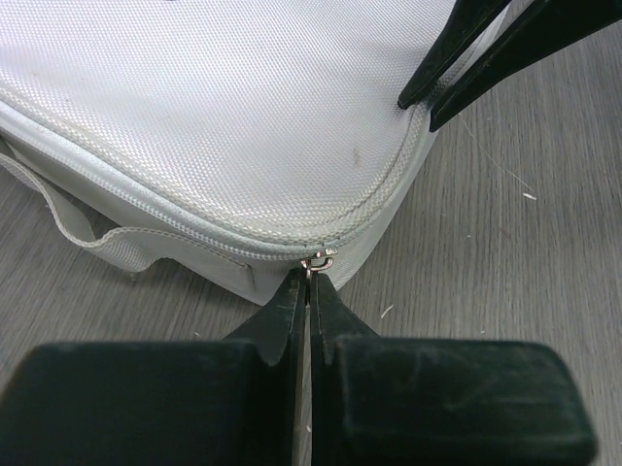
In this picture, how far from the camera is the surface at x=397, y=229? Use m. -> Roughly 0.223 m.
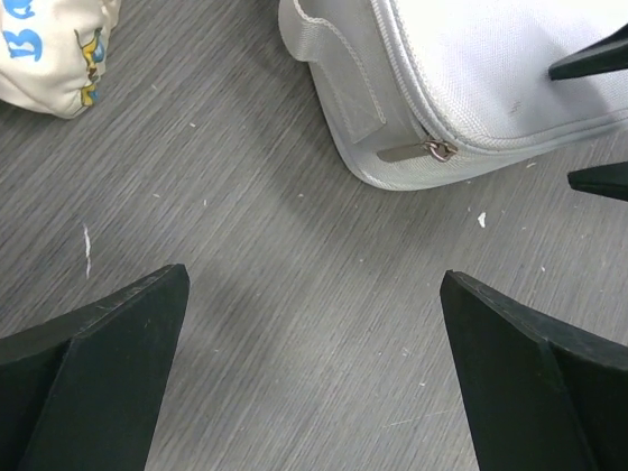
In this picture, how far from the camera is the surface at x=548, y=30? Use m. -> Roughly 0.209 m.
